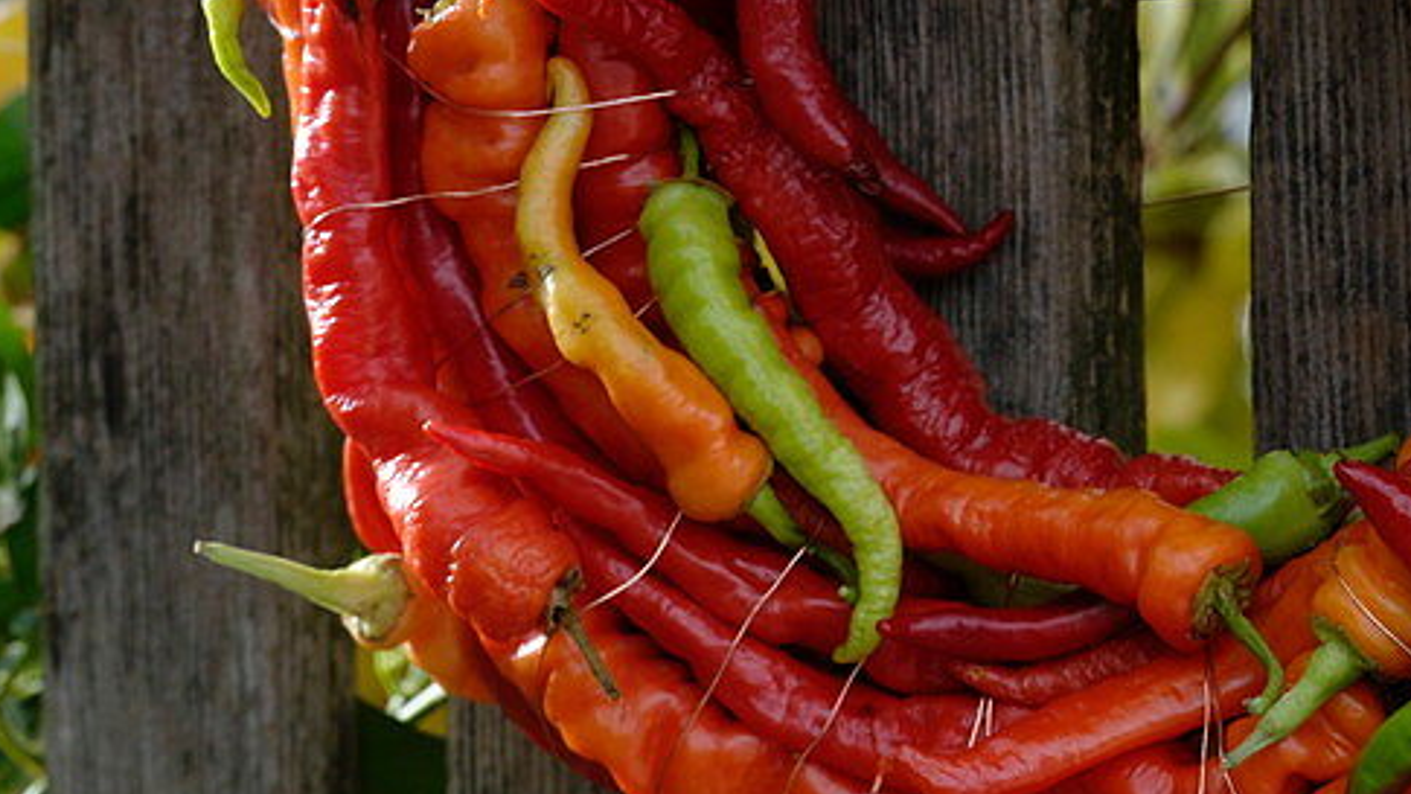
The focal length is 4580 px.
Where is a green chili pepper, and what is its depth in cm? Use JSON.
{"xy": [766, 385], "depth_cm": 110.4}
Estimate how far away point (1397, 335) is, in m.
1.157
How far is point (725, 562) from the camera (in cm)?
111.1
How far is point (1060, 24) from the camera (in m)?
1.175
